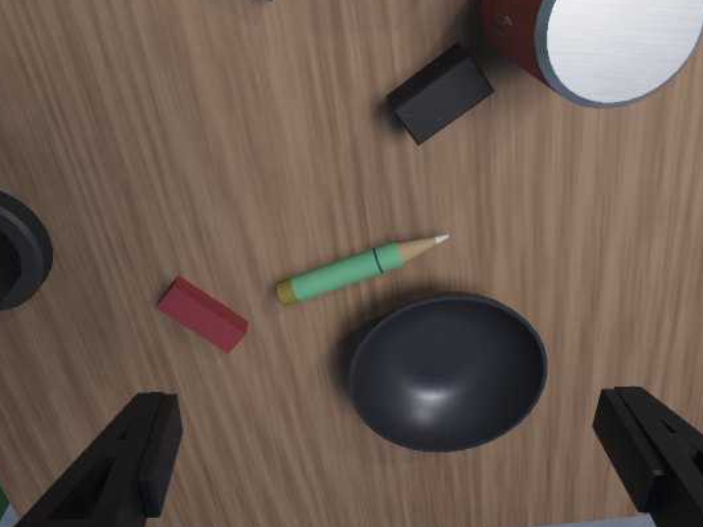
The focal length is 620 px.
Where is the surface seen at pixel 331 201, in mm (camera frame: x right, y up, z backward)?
(-14, 42, -420)

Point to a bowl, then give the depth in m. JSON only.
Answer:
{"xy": [448, 372], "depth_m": 0.491}

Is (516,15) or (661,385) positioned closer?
(516,15)

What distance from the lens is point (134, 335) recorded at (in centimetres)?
46.6

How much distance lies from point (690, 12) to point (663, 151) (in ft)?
0.535

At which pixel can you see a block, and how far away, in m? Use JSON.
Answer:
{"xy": [440, 93], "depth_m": 0.350}

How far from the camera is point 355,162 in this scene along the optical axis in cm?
40.7

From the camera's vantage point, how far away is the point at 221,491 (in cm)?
55.2

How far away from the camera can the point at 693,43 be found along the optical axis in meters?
0.273

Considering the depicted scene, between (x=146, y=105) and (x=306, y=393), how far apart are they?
256 mm

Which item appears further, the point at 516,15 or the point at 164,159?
the point at 164,159

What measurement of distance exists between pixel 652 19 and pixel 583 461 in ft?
1.315

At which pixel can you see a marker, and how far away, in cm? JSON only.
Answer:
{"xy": [352, 269], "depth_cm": 42.6}

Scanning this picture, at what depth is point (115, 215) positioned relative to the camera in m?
0.417

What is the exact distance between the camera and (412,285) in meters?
0.455

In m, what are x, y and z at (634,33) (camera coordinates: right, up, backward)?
(0.122, 0.099, -0.269)

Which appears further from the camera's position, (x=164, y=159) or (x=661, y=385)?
(x=661, y=385)

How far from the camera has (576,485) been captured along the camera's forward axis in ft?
1.849

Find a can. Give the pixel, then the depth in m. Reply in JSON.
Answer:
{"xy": [597, 11], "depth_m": 0.264}

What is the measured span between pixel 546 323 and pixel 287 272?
200 mm

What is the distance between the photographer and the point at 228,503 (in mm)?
559
